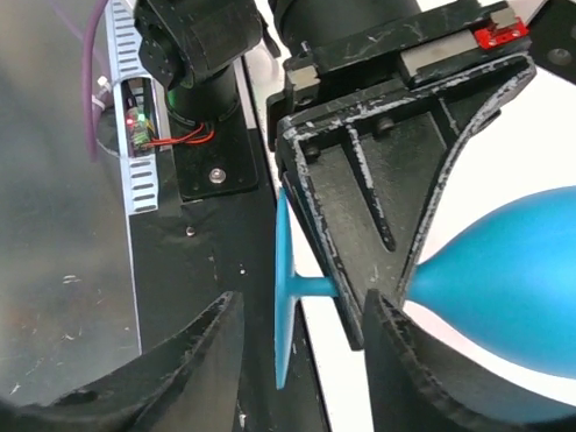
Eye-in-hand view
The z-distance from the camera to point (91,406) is 6.8 cm.
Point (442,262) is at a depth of 19.2 cm.
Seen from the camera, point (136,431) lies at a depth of 5.3 cm.
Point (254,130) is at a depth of 48.2 cm.
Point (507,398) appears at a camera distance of 7.0 cm.
